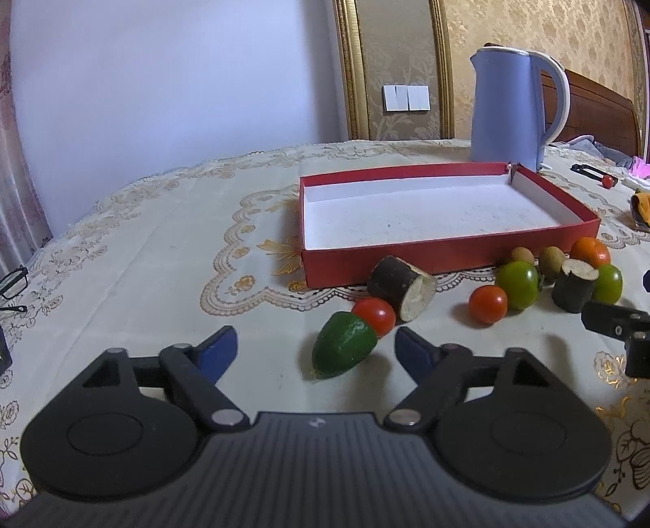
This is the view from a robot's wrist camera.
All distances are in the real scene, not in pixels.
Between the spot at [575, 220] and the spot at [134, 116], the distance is 116.4 centimetres.
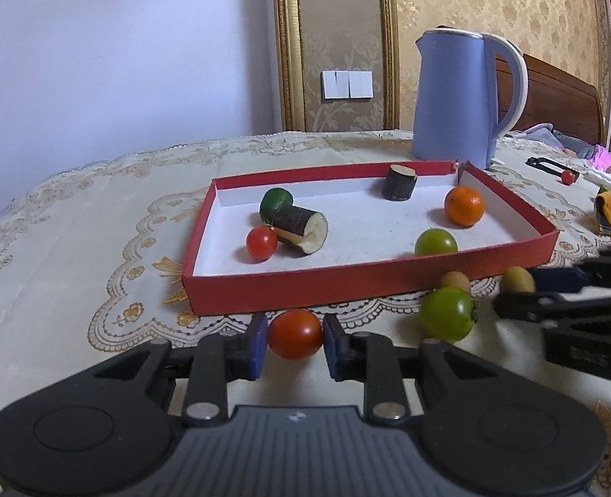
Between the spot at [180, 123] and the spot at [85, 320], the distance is 83.7 centimetres.
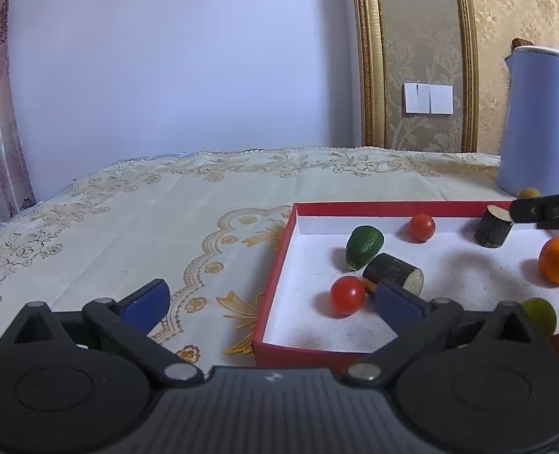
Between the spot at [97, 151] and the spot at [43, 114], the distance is 28.8 centimetres.
